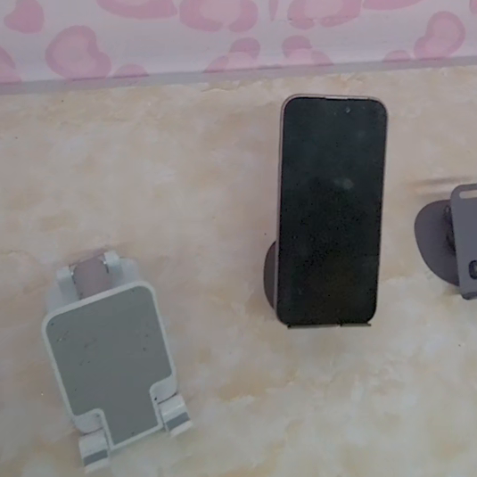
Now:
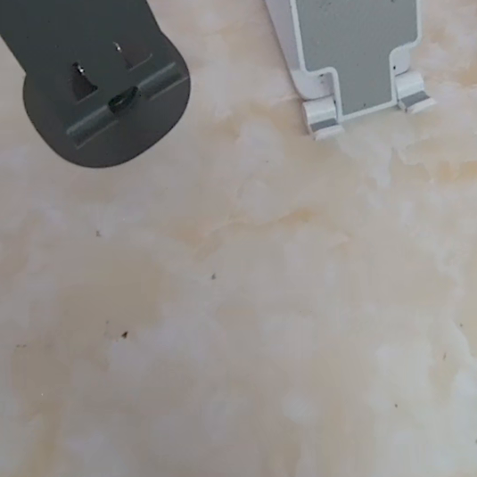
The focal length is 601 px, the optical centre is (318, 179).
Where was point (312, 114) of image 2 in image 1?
[85, 449]
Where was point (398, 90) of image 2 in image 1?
[162, 415]
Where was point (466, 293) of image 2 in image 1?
out of view
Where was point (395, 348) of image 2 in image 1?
out of view
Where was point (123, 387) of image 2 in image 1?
out of view
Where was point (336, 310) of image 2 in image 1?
out of view
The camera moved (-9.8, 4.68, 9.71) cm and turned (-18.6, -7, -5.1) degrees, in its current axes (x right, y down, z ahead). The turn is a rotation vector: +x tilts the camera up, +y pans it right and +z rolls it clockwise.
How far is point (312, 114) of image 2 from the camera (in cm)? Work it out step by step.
Match in image 1: (85, 449)
Lens distortion: small, but non-square pixels can throw off triangulation
Depth by eye ≈ 30.9 cm
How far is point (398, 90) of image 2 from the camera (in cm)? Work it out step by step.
Match in image 1: (162, 415)
Lens distortion: small, but non-square pixels can throw off triangulation
Depth by eye ≈ 31.8 cm
